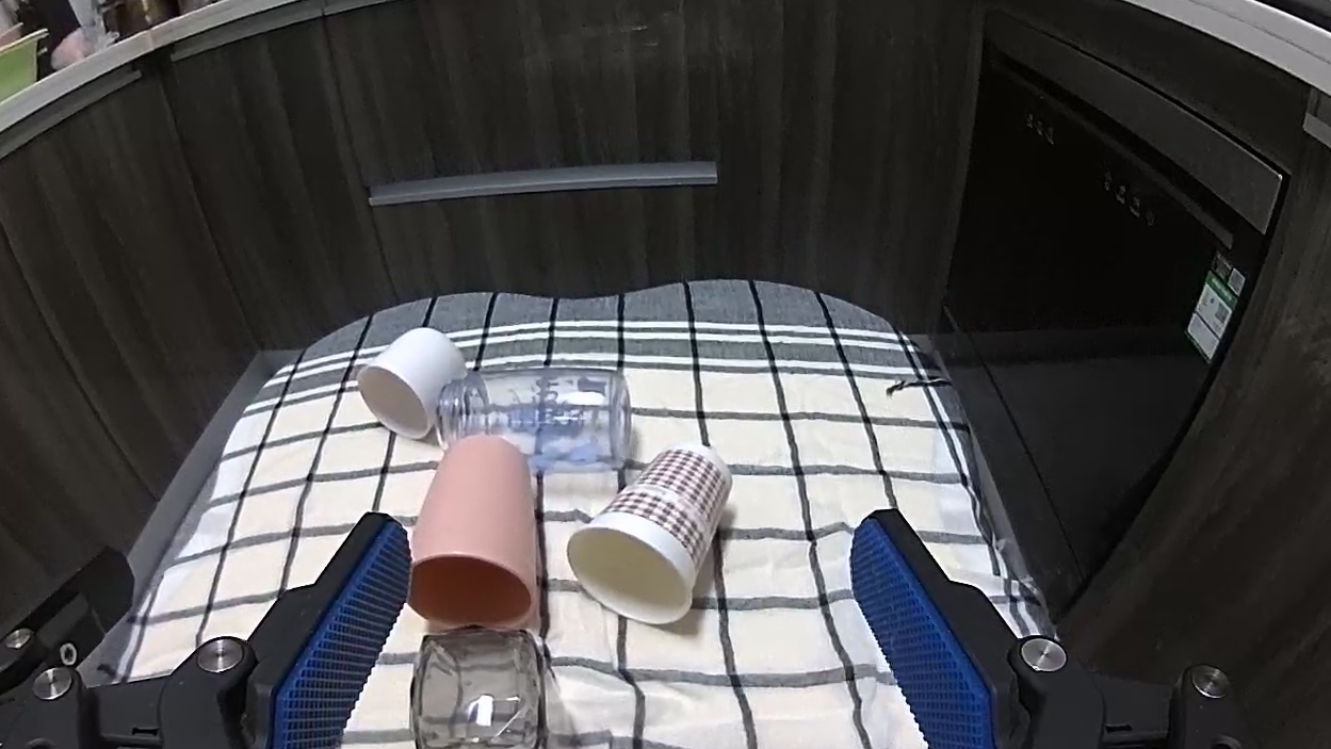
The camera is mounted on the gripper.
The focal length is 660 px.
How wide should I open the fingers to get around the patterned paper cup at (640, 552)? Answer in a sentence.
My estimate is 5.9 cm.

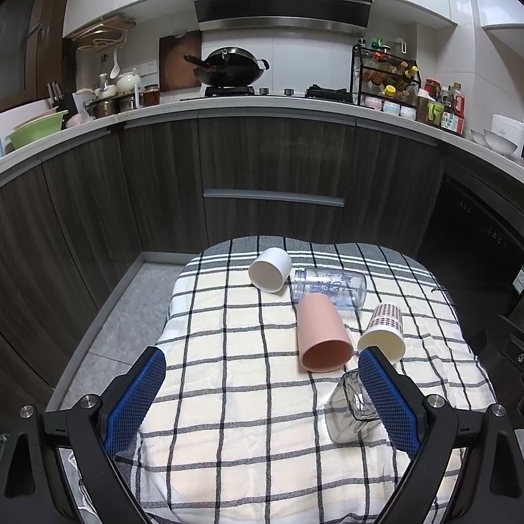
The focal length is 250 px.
How wide should I open the fingers to get around the pink cup at (318, 314)? Answer in a sentence.
My estimate is 6.8 cm.

